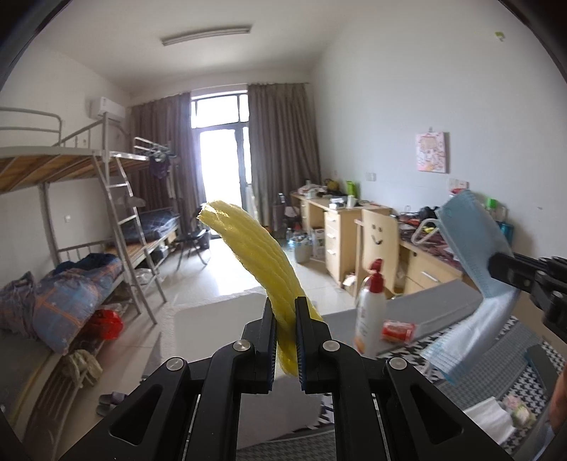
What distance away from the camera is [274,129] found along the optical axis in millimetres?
3336

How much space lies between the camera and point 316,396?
0.221m

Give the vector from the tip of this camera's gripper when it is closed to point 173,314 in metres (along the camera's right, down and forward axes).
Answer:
(-0.162, 0.062, 0.145)

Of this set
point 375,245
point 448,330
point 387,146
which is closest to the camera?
point 448,330

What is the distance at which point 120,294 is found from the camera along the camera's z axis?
1.769m

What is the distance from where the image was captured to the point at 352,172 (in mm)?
2554

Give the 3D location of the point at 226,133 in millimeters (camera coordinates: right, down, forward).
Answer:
(-1018, -1990, 3357)

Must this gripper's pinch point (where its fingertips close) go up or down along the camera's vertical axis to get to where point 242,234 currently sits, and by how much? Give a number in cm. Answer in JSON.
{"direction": "up", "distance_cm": 4.1}

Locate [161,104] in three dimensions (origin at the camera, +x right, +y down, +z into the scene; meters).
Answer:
(-2.178, -2.508, 2.772)

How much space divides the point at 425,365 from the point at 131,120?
4642 mm

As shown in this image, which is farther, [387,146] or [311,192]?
[311,192]

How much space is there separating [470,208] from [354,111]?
2.656 m

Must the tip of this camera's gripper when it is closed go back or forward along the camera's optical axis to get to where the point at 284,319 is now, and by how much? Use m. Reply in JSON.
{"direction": "back", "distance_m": 0.030}

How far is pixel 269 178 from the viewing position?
356.4 cm

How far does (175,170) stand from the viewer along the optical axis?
3.035 metres

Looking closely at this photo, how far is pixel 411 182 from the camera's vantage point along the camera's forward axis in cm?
153.4

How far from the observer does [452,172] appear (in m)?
1.089

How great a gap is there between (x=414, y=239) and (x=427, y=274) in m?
0.208

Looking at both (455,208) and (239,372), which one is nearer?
(239,372)

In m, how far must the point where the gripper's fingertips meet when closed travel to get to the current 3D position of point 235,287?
2.158

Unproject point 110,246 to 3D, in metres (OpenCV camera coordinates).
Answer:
(-2.116, -0.010, 2.021)

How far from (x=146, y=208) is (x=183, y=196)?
30.76 inches

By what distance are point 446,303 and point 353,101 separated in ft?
8.267

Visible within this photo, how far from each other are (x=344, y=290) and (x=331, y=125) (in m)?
2.387

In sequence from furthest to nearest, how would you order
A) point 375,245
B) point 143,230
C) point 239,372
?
point 143,230
point 375,245
point 239,372

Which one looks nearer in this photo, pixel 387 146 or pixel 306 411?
pixel 306 411

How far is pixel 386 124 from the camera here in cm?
166.6
